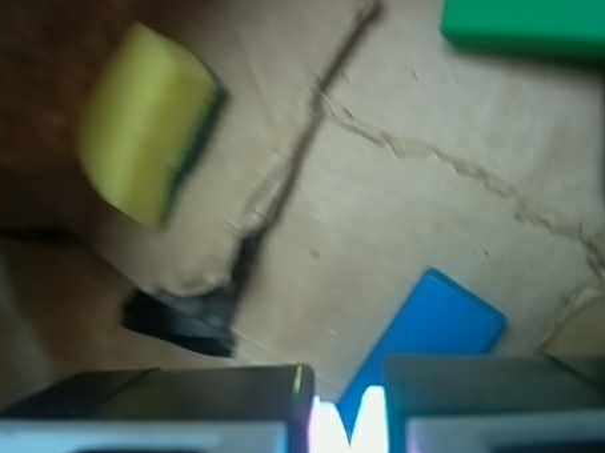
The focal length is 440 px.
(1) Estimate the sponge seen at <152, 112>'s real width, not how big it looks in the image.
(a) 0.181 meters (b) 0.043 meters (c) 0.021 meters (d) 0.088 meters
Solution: b
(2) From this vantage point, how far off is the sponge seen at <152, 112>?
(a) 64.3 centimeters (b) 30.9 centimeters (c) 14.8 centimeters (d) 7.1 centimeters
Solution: c
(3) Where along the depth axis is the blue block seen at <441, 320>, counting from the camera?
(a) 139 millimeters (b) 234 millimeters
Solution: a
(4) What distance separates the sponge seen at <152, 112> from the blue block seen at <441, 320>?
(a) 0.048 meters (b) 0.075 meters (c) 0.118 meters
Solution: c
